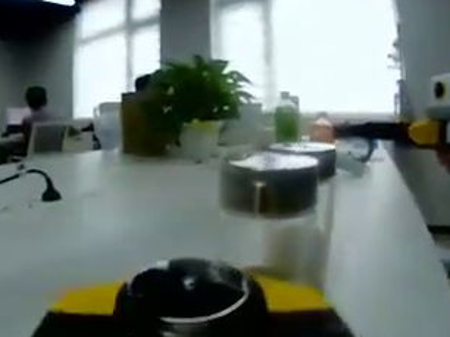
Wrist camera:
### Which edge of the image, left or right, should be trimmed inward to remove the small bottle at <287, 111> while keeping the potted plant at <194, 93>?
right

### If the aim is to nudge the shiny metal lid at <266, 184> so it ends up further from the potted plant, should the gripper contact the shiny metal lid on its left or right side from the camera's perspective?
left

### To get the potted plant sharp after focusing on the shiny metal lid, would the focus have to move farther out?
yes

